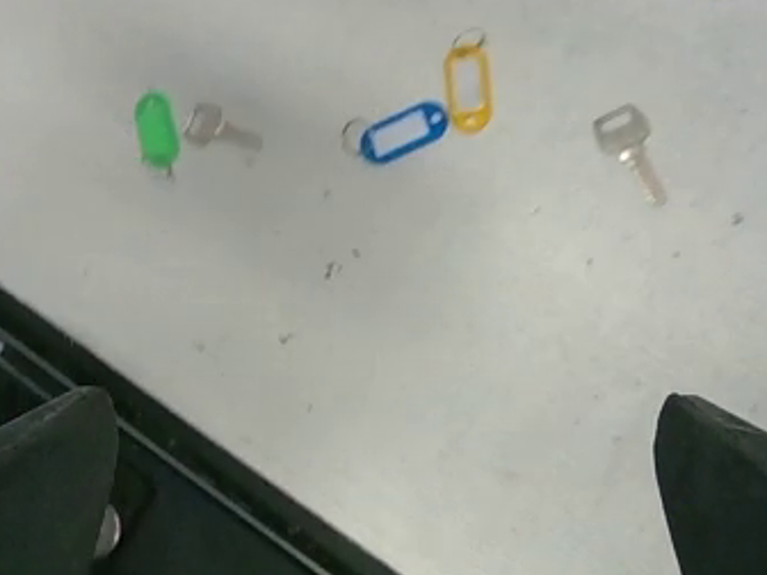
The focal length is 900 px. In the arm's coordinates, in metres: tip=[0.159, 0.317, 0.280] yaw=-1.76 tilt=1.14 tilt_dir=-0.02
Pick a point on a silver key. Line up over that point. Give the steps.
Silver key: pixel (622, 133)
Spot straight below the gripper: (603, 485)
Offset right in the picture ≈ 0.018 m
Offset up in the picture ≈ 0.166 m
Picture right, in the arm's axes = (cos(yaw), sin(yaw)) = (cos(-1.76), sin(-1.76)) = (-0.188, -0.982)
Picture up, in the arm's axes = (-sin(yaw), cos(yaw)) = (0.982, -0.188)
Move = offset right × picture right + offset up × picture up = 0.018 × (-0.188, -0.982) + 0.166 × (0.982, -0.188) = (0.160, -0.049) m
Target = tip + move = (0.159, 0.317) + (0.160, -0.049) = (0.319, 0.268) m
Length of the move = √(0.160² + (-0.049)²) = 0.167 m
Lined up before moving (within 0.02 m)? 0.167 ≥ 0.02, so no
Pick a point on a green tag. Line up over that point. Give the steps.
Green tag: pixel (156, 110)
Spot straight below the gripper: (603, 485)
Offset right in the picture ≈ -0.246 m
Offset up in the picture ≈ 0.218 m
Picture right, in the arm's axes = (cos(yaw), sin(yaw)) = (cos(-1.76), sin(-1.76)) = (-0.188, -0.982)
Picture up, in the arm's axes = (-sin(yaw), cos(yaw)) = (0.982, -0.188)
Move = offset right × picture right + offset up × picture up = -0.246 × (-0.188, -0.982) + 0.218 × (0.982, -0.188) = (0.260, 0.201) m
Target = tip + move = (0.159, 0.317) + (0.260, 0.201) = (0.419, 0.518) m
Length of the move = √(0.260² + 0.201²) = 0.329 m
Lined up before moving (within 0.02 m)? 0.329 ≥ 0.02, so no
